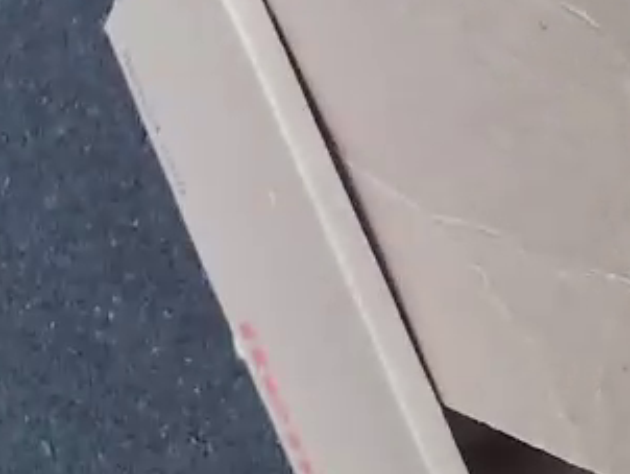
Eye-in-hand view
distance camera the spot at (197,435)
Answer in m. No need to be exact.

0.25 m.

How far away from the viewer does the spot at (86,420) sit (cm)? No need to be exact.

24 cm.

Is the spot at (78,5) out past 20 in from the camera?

No.

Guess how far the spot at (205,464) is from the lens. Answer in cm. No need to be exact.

25 cm.

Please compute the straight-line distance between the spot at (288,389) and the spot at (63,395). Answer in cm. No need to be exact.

5 cm.

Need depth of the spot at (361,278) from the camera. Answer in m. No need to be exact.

0.17 m.

